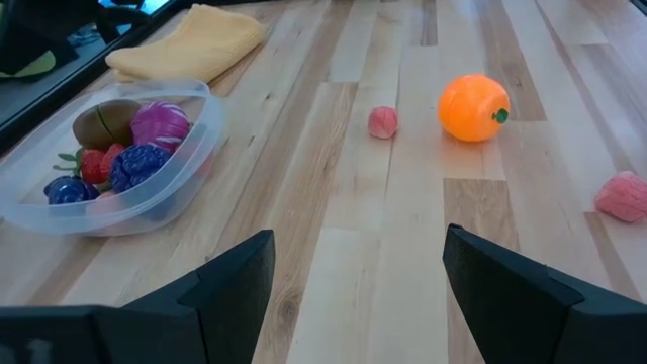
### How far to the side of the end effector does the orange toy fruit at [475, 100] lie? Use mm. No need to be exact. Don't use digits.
Right one hundred seven millimetres

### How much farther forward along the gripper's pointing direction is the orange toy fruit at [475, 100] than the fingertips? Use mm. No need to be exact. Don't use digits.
One hundred seventy millimetres

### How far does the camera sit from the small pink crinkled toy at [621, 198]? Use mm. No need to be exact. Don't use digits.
Two hundred nine millimetres

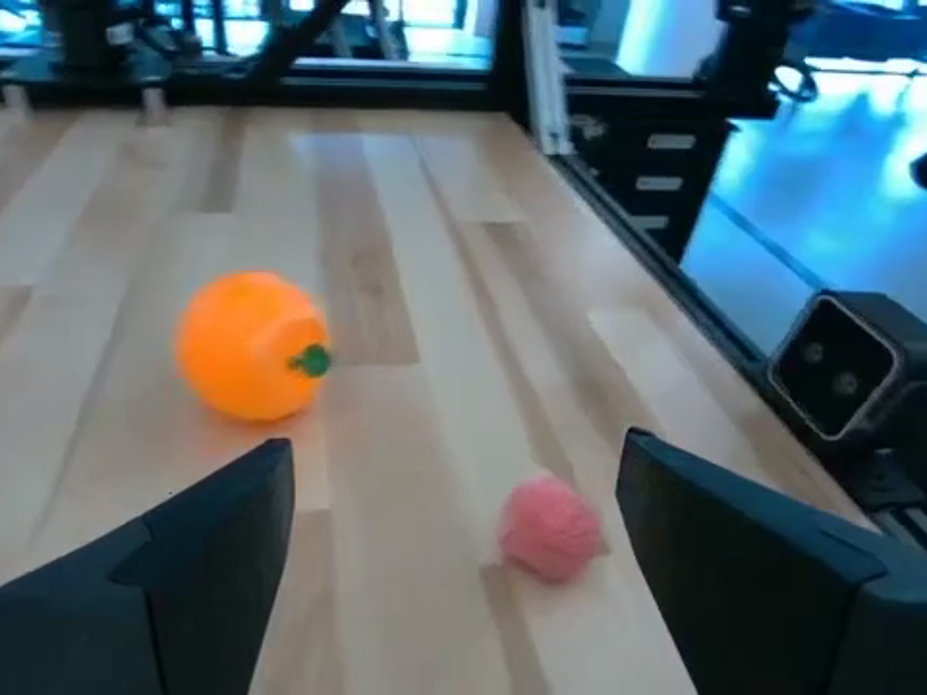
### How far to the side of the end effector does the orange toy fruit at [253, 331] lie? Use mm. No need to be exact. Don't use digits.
Left fifty-nine millimetres

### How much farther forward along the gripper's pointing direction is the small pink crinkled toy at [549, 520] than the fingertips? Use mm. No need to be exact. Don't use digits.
Sixty-one millimetres

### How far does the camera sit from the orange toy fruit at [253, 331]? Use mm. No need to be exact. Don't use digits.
Two hundred sixteen millimetres

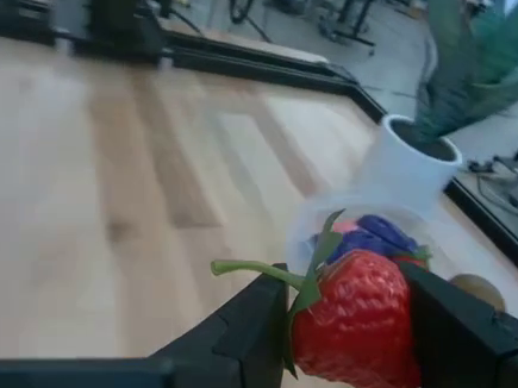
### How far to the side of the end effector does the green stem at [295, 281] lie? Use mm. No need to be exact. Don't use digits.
Left thirteen millimetres

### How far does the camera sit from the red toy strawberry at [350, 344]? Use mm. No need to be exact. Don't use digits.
Eighty-five millimetres

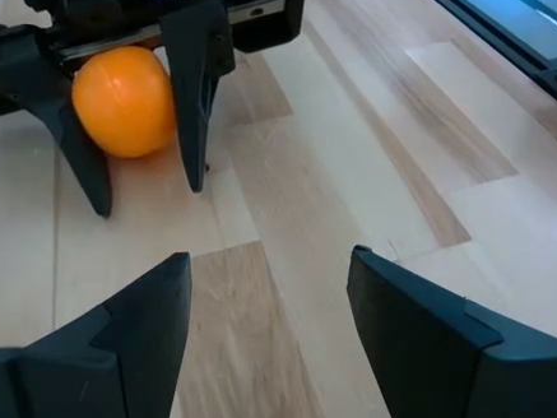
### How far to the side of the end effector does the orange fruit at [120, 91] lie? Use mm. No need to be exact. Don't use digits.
Left fifty-seven millimetres

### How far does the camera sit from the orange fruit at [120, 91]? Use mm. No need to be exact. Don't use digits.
One hundred seventy-eight millimetres

